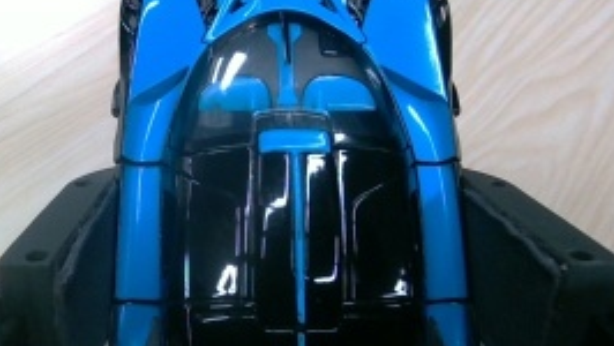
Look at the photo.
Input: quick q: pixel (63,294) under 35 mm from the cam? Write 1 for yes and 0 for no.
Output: 0
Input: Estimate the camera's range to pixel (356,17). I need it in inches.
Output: Looks like 3.6 in.
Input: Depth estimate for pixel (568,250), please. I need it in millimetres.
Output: The camera is 69 mm from pixel (568,250).
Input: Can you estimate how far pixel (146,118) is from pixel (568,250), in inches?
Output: roughly 2.5 in
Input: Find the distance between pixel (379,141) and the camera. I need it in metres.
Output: About 0.085 m.
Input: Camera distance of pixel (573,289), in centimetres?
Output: 6.6 cm, roughly.
